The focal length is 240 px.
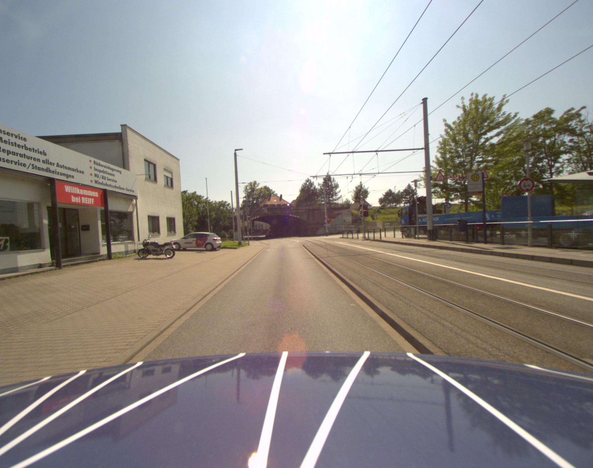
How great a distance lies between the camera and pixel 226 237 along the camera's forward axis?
44.7 meters

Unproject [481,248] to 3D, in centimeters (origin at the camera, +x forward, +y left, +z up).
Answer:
(1106, -810, -62)

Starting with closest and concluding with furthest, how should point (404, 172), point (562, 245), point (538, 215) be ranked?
point (562, 245) → point (538, 215) → point (404, 172)

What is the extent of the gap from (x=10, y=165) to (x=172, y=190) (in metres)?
13.5

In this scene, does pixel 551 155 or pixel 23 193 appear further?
pixel 551 155

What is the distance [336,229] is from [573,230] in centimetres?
4280

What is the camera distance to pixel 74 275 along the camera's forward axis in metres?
9.29

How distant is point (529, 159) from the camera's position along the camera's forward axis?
35.1 m

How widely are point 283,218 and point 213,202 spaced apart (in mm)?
18807

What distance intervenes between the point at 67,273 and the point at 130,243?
5940mm

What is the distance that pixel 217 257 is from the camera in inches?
597

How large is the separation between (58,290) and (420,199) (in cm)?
2327

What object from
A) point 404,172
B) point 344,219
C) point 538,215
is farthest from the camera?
point 344,219

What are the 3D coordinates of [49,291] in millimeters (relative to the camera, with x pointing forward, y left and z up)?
(6852, 7332, -1713)

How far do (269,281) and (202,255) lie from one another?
989cm

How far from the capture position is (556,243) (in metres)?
10.7

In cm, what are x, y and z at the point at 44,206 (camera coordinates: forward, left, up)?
(981, 1077, 118)

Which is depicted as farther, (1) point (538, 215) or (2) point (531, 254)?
(1) point (538, 215)

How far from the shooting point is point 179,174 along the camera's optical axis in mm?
23228

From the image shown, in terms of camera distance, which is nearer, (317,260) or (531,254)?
(531,254)

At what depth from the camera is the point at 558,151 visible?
3235 cm

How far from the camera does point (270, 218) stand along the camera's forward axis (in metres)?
65.2

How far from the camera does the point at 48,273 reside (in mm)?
9354
